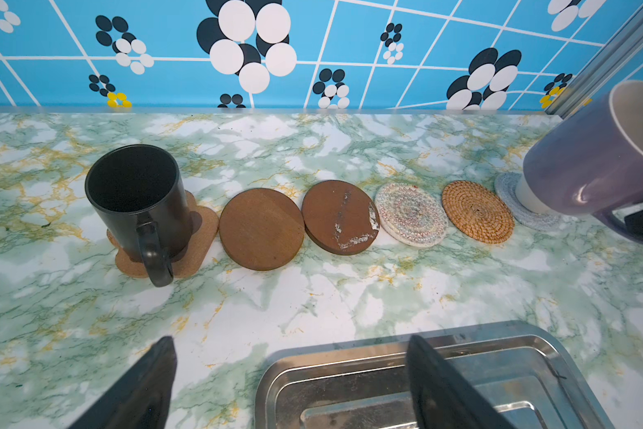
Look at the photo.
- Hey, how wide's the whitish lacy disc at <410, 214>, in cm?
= 10.5
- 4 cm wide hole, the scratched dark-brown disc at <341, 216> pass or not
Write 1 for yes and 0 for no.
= 0
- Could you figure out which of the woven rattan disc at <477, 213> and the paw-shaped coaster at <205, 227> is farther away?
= woven rattan disc
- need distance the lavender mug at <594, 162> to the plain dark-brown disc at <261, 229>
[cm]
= 33.9
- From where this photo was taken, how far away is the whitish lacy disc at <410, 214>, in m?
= 0.399
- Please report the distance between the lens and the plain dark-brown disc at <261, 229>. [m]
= 0.351
